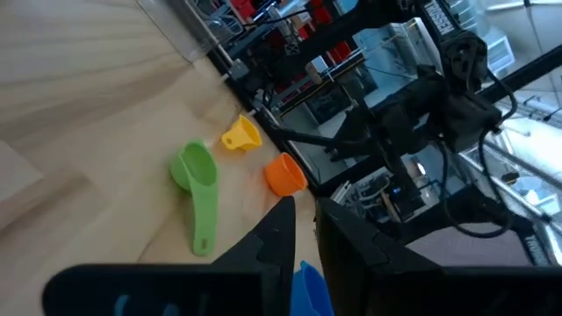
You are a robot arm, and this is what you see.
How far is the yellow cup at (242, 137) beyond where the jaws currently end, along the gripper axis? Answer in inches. 15.5 inches
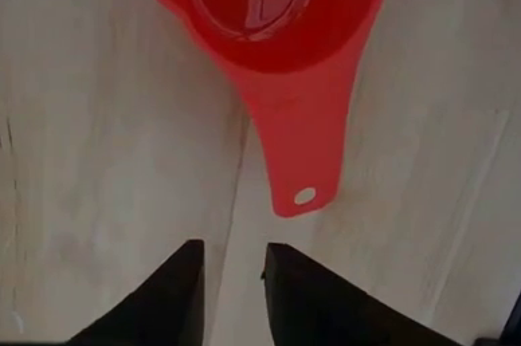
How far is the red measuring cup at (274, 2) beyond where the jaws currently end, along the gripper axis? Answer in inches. 4.1 inches
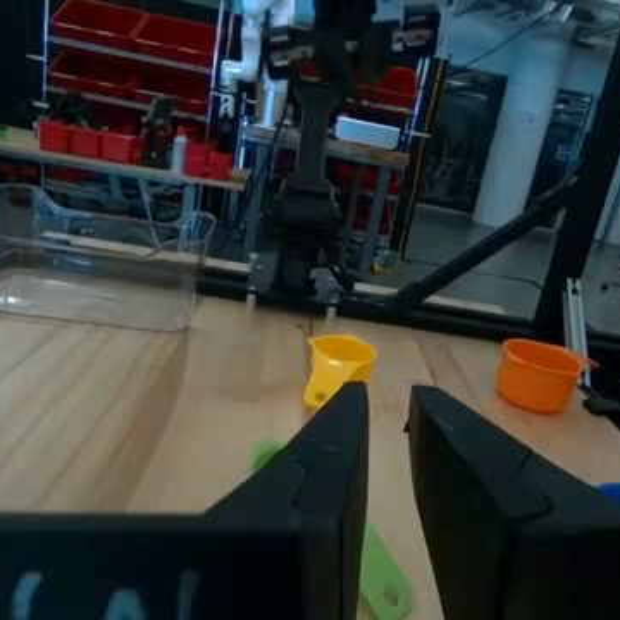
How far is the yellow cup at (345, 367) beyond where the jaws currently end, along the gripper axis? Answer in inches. 15.2 inches
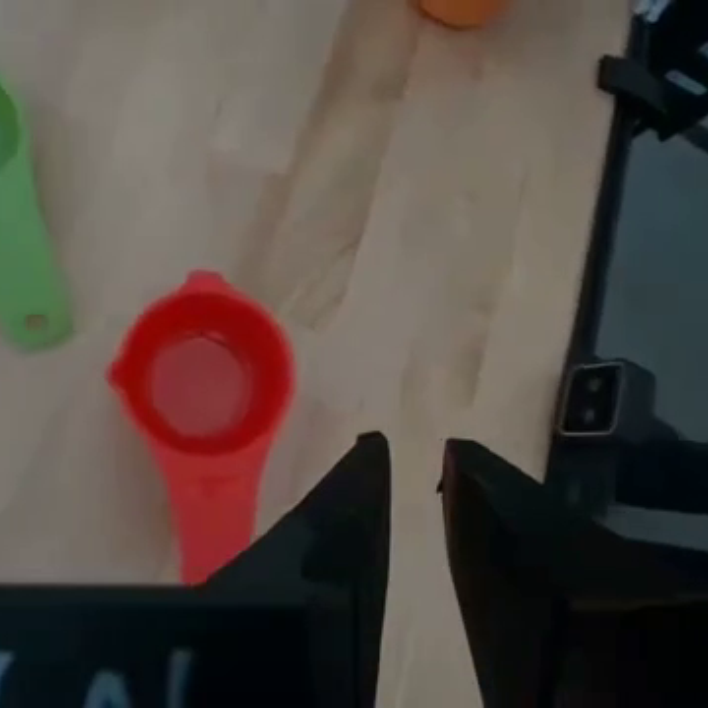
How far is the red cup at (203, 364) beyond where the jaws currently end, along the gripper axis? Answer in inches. 7.9 inches
